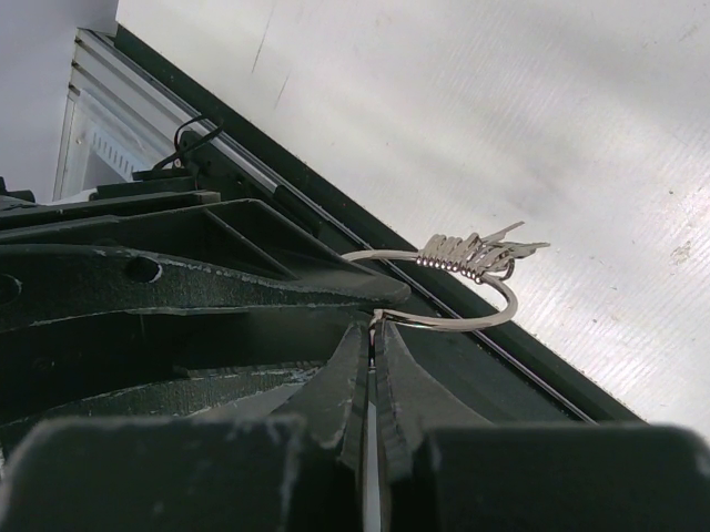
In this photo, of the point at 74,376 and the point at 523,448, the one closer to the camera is the point at 523,448.
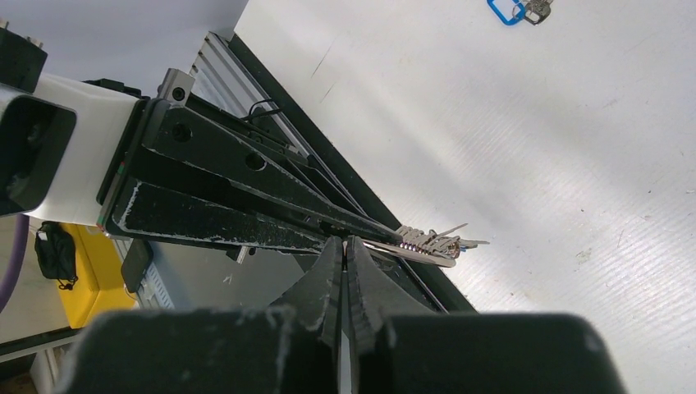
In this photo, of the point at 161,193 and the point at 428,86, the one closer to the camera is the point at 161,193.
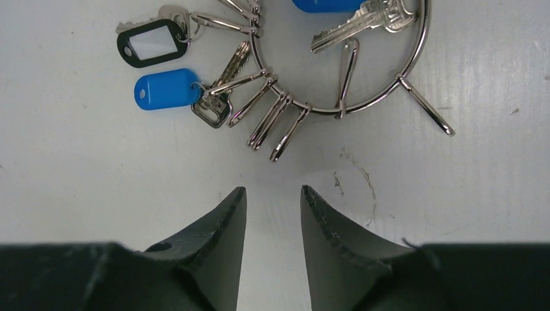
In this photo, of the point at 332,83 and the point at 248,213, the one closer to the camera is the point at 332,83.
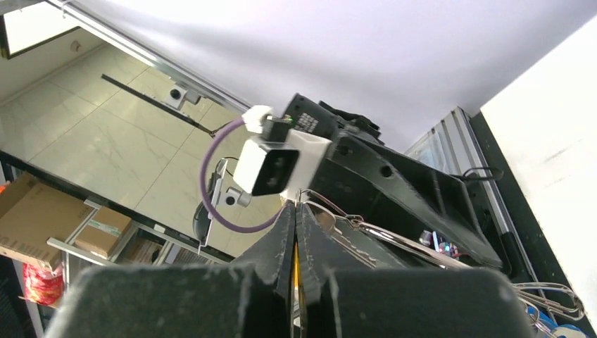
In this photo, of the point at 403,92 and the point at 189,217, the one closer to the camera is the point at 403,92.
